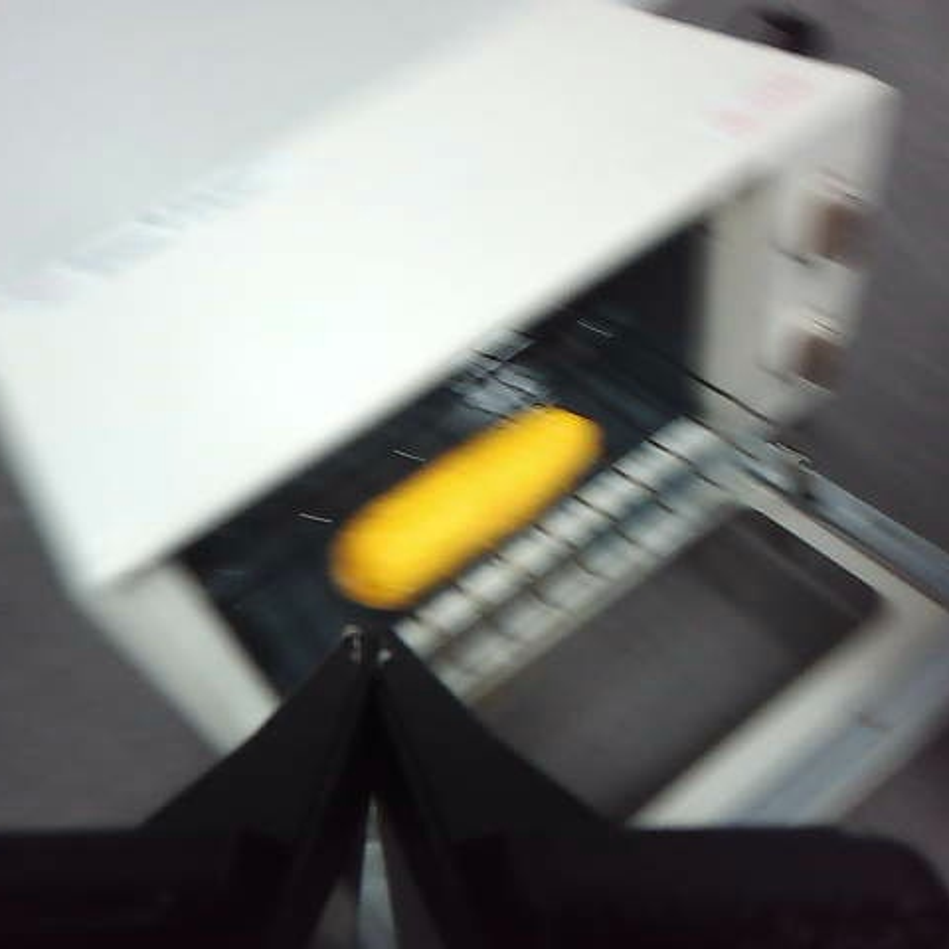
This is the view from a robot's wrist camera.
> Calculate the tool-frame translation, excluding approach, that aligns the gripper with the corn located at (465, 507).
1.6in to the right / 3.1in down
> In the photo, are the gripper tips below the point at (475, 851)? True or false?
False
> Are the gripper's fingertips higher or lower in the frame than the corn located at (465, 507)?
Lower
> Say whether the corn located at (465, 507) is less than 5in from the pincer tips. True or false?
False
